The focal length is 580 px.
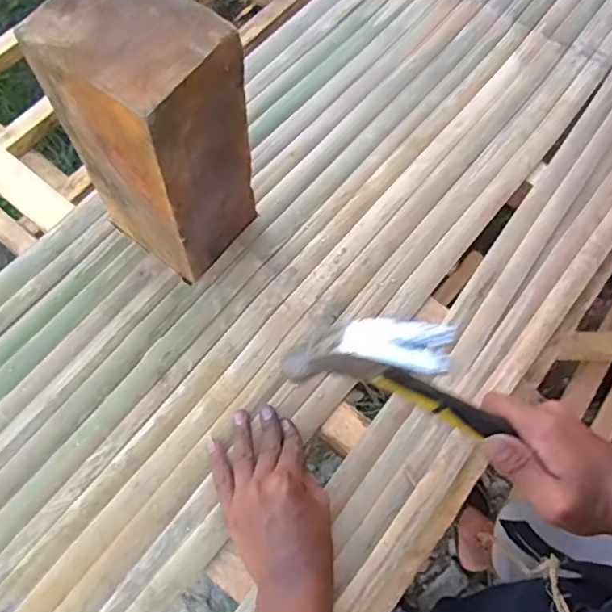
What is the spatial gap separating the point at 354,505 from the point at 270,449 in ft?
0.282

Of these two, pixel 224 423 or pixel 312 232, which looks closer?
pixel 224 423

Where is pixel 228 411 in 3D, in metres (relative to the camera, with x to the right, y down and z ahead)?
(-0.071, 0.097, 0.532)

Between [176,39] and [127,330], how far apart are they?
279 mm

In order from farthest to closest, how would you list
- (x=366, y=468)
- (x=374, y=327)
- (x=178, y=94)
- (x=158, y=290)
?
(x=158, y=290) → (x=366, y=468) → (x=178, y=94) → (x=374, y=327)

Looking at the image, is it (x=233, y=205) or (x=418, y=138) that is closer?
(x=233, y=205)

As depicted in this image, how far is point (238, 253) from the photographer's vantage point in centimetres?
59.0

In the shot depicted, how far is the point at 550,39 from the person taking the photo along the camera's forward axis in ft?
2.394

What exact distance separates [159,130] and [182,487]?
30.3 centimetres

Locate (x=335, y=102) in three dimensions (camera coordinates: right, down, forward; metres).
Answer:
(0.034, -0.237, 0.674)

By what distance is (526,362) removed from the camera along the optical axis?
1.780 ft

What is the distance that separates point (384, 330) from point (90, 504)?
0.328 m

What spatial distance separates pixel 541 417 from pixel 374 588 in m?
0.191

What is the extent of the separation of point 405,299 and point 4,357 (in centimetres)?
38.7

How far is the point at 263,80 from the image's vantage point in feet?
2.217

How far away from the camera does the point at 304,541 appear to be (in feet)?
1.403

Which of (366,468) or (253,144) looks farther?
(253,144)

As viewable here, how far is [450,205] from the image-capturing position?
0.629m

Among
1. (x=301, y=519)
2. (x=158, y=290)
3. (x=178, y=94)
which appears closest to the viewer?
(x=178, y=94)

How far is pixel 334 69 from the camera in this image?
2.272ft

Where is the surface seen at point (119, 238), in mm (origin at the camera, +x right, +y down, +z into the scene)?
(-192, -69, 595)

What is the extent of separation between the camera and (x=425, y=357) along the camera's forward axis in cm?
30.8

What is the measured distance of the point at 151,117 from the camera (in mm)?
361
